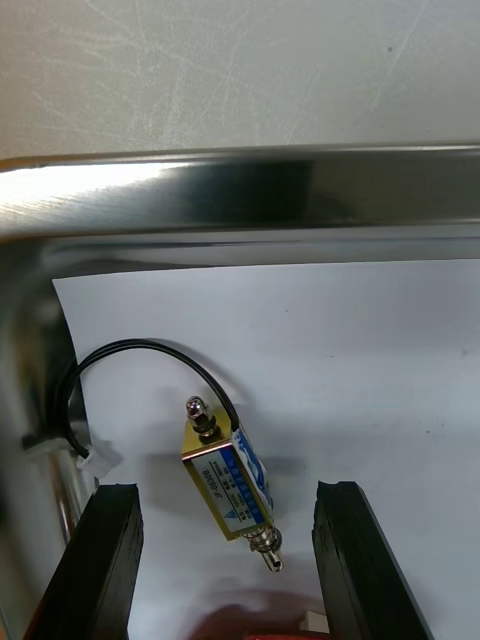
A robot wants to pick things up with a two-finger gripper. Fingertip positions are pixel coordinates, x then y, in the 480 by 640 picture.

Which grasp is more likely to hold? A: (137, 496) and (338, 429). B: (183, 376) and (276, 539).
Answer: A

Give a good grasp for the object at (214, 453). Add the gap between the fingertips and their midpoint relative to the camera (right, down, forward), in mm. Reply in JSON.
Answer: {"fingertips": [[180, 499], [305, 458]], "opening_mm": 38, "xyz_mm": [3, 48, 110]}

